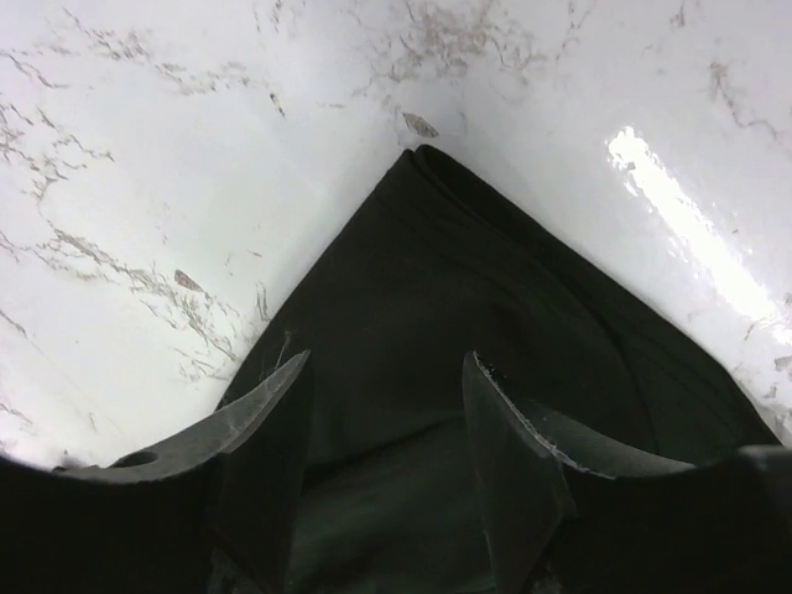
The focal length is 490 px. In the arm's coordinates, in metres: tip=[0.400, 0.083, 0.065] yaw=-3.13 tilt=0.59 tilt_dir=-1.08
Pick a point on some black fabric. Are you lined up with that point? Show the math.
Black fabric: at (438, 272)
Going straight down, the gripper lands at: (423, 312)
Gap right in the picture: about 0.005 m
Gap up in the picture: about 0.017 m
Picture right, in the arm's axes = (cos(yaw), sin(yaw)) = (cos(-3.13), sin(-3.13)) = (-1.000, -0.012)
Picture up, in the arm's axes = (-sin(yaw), cos(yaw)) = (0.012, -1.000)
Move = gap right * picture right + gap up * picture up = 0.005 * (-1.000, -0.012) + 0.017 * (0.012, -1.000) = (-0.005, -0.017) m
Target = tip + move = (0.400, 0.083) + (-0.005, -0.017) = (0.395, 0.066) m
Length of the move = sqrt((-0.005)^2 + (-0.017)^2) = 0.018 m
Lined up (within 0.02 m)? 0.018 < 0.02, so yes
